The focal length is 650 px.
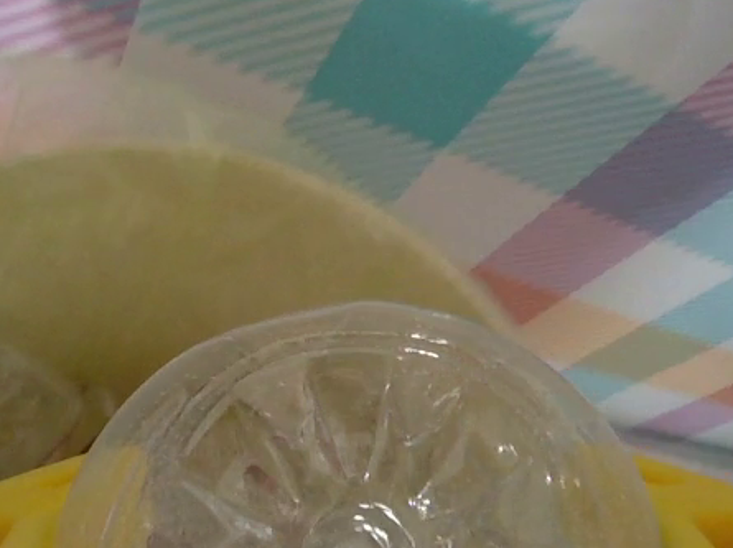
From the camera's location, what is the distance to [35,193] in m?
0.197

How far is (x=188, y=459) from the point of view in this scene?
79 millimetres

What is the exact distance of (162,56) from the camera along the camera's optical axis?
0.305m

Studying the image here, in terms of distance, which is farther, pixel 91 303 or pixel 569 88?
pixel 569 88

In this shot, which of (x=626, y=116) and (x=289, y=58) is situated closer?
(x=289, y=58)

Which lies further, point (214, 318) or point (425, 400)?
point (214, 318)

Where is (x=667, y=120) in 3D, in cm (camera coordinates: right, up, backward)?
(16.2, 8.2, -34.6)

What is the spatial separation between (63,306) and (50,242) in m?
0.044

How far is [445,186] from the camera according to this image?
391 mm

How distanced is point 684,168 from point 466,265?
0.152 m

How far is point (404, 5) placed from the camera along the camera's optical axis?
0.285 metres

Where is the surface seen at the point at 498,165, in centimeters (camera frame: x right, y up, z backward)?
(7.6, 6.3, -37.6)

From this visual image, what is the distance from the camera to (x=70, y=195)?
0.207 meters

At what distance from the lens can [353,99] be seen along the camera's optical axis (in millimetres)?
332

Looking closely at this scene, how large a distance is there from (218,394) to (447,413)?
3.0 cm

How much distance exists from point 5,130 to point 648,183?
1.132 ft

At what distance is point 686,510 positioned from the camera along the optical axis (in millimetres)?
73

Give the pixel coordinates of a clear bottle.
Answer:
(364, 494)
